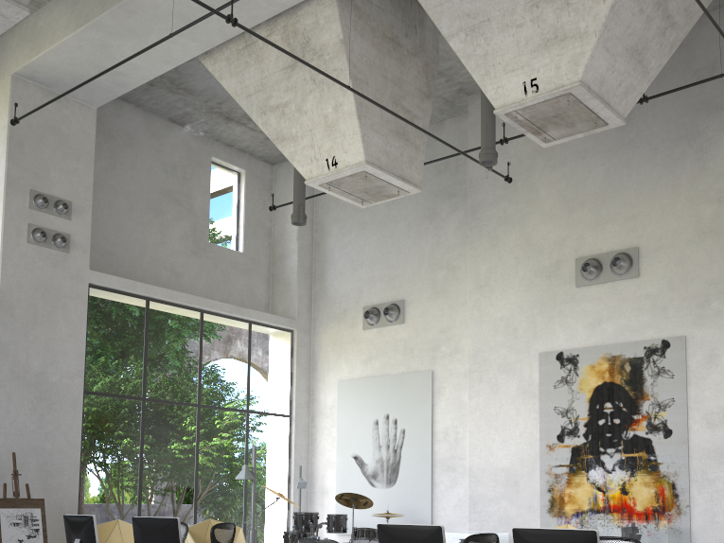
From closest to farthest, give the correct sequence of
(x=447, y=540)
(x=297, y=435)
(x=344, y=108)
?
(x=344, y=108)
(x=297, y=435)
(x=447, y=540)

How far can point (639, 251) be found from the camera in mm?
12399

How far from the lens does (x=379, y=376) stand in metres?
15.8

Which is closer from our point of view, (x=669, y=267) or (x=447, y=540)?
(x=669, y=267)

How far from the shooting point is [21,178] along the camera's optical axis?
13214mm

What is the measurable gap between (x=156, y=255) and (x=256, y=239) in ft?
8.37

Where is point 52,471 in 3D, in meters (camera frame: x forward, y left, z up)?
(12.54, 4.70, -3.02)

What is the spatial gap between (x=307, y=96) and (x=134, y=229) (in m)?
5.32

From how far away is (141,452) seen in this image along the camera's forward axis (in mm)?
13832

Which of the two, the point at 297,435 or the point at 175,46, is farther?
the point at 297,435

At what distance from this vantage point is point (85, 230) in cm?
1384

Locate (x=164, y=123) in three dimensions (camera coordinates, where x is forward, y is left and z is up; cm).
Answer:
(1648, 367, 269)

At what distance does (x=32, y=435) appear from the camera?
40.8ft

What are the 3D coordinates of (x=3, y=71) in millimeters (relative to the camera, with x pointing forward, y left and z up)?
(13661, 5422, 2956)

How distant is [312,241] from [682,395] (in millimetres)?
8781

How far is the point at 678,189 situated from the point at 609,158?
1283 mm

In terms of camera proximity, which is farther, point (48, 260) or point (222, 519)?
point (222, 519)

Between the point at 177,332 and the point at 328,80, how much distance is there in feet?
83.9

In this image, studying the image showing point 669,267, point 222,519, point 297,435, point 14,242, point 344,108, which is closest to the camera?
point 344,108

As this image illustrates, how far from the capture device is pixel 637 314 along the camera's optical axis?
479 inches

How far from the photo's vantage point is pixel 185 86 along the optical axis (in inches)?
602

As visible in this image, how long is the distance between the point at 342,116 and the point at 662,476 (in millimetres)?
6599

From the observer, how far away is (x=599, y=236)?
12903 mm
